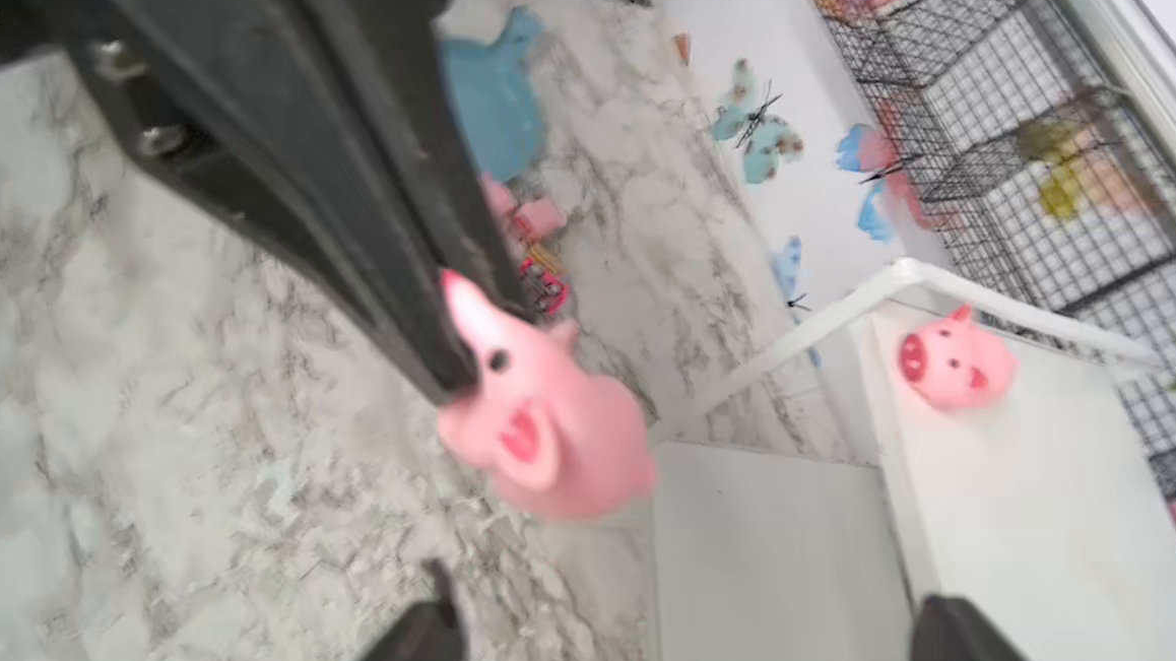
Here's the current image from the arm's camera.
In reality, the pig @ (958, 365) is 3.8 cm wide.
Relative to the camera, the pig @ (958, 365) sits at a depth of 25.6 cm.
